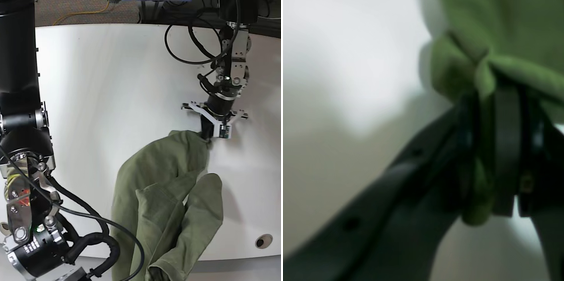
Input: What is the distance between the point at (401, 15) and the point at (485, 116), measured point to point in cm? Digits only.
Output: 7.8
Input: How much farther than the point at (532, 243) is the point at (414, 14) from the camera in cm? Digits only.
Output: 3.3
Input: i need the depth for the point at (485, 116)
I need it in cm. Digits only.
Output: 10.1
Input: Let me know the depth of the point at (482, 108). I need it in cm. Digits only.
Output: 10.2
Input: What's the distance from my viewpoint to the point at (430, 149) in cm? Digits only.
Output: 8.7
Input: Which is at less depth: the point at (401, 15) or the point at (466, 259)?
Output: point at (466, 259)
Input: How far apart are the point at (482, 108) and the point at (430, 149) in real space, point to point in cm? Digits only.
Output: 2.6
